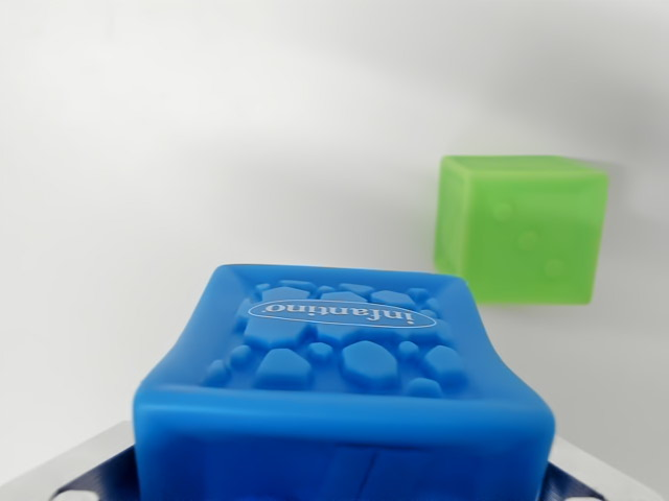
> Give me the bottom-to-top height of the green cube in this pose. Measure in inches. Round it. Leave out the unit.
2
